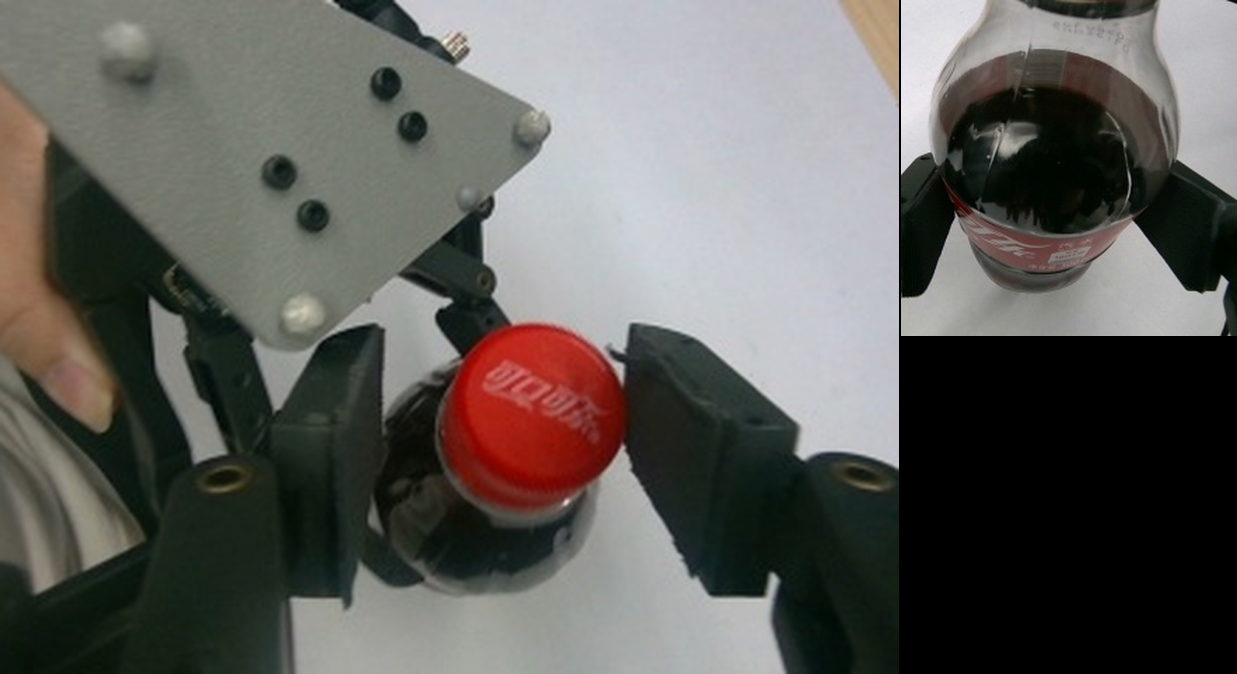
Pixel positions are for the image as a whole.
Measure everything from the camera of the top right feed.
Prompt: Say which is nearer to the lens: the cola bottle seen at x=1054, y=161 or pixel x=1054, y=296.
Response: The cola bottle seen at x=1054, y=161 is nearer.

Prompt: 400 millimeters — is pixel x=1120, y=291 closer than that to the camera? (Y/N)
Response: Y

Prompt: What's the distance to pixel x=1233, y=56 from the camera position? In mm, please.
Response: 331 millimeters, roughly.

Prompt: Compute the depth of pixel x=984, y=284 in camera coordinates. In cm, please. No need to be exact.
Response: 19 centimeters.

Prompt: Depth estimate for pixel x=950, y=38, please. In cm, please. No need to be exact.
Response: Approximately 30 centimeters.

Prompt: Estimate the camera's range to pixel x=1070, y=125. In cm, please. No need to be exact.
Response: Around 6 centimeters.

